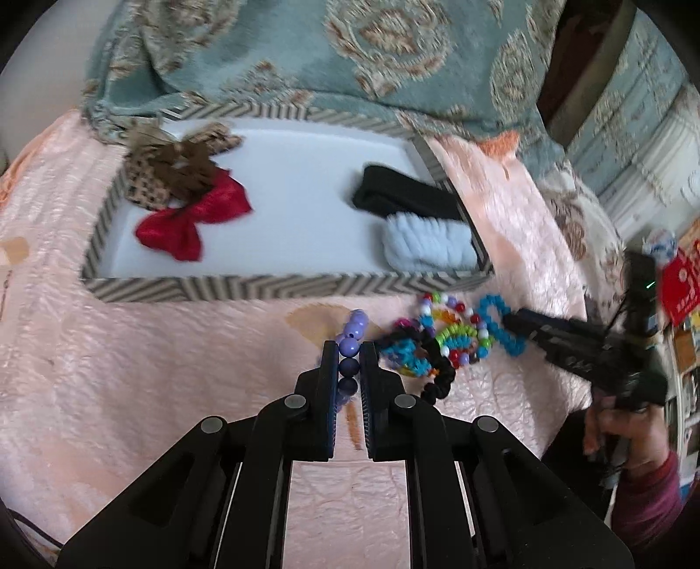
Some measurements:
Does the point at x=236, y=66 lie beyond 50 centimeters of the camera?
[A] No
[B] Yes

[A] No

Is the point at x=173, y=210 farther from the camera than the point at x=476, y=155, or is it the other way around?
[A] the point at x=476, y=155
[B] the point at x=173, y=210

[A] the point at x=476, y=155

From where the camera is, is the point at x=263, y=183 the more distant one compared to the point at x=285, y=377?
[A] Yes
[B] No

[A] Yes

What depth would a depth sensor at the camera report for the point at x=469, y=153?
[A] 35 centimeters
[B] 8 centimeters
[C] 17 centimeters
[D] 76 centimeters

[A] 35 centimeters

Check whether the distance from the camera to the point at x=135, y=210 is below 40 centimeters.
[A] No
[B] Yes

[B] Yes

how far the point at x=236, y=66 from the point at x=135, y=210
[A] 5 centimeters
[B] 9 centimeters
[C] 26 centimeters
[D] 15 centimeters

[C] 26 centimeters

